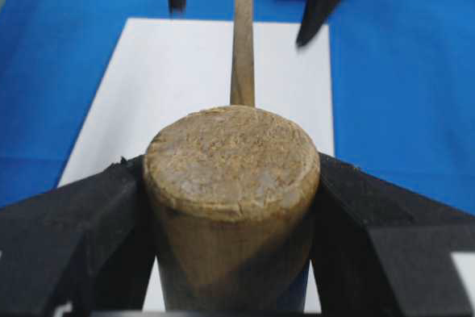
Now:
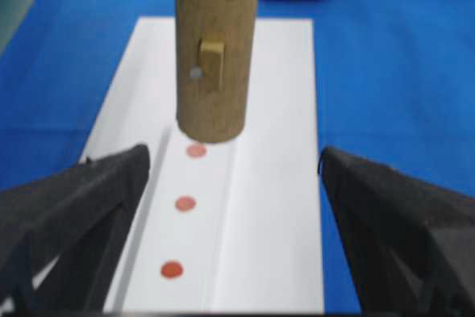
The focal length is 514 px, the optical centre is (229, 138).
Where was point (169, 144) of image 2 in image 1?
hidden
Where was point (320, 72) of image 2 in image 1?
[338, 88]
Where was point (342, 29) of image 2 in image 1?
[363, 34]
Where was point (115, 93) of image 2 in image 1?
[99, 111]
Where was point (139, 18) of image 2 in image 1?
[129, 17]
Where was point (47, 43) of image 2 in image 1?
[22, 46]
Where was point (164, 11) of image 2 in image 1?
[158, 9]
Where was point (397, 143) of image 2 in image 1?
[432, 181]
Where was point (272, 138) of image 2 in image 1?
hidden
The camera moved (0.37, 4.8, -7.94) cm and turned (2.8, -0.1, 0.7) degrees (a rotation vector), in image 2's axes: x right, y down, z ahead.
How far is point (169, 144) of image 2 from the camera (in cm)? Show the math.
Match in image 1: hidden, so can't triangulate
Estimated depth: about 46.5 cm
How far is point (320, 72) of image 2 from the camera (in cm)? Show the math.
Match in image 1: (338, 88)
Lens distortion: small
Without the rotation = (338, 88) rotated by (-2.8, 0.1, -0.7) degrees = (338, 112)
Disparity in y = 112 - 72 = 40 px
Pixels from centre = 112 - 138 = -26 px
Depth = (focal length * move down - pixels from centre * move ahead) / disparity = (514 * 4.8 - (-26) * (-7.94)) / 40 = (2467.2 - 206.44) / 40 = 2260.76 / 40 = 56.5 cm
